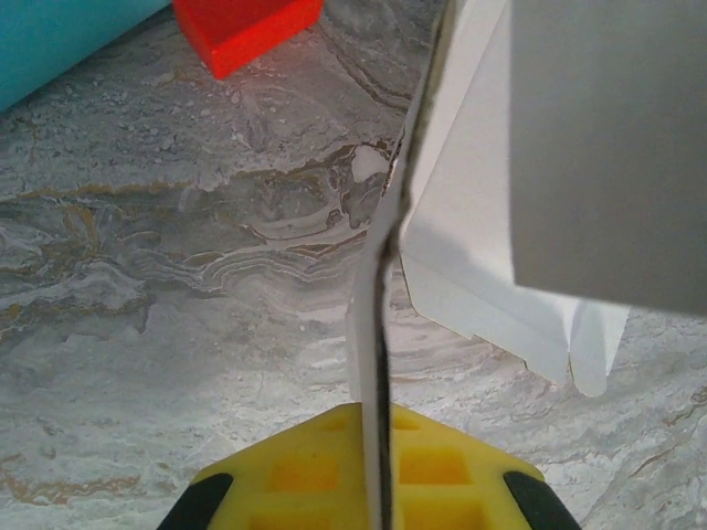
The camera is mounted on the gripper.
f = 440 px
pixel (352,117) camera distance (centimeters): 22.1
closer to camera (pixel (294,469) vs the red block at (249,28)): pixel (294,469)
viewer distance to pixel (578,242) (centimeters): 21.5
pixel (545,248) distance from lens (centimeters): 22.0
